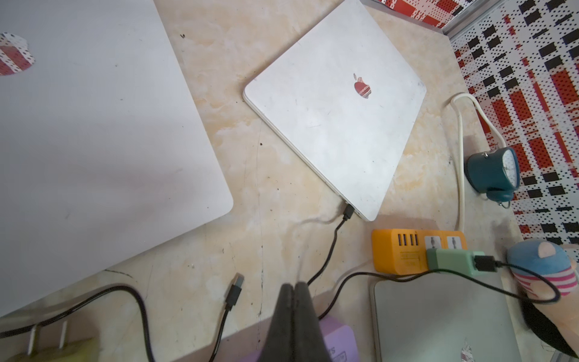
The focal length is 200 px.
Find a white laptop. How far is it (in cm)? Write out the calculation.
Location: (338, 94)
Edge pixels: (295, 43), (401, 155)
Apparent size = √((401 − 295)² + (155 − 43)²) = 154 px
Real size ≈ 21.0 cm
Distance from the camera = focal length × real size ÷ apparent size = 200 × 21.0 ÷ 154 = 27.3 cm
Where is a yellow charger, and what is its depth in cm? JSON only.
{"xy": [399, 245], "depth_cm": 24.0}
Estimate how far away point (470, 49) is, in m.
0.558
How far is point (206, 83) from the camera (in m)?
0.210
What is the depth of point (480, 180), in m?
0.391
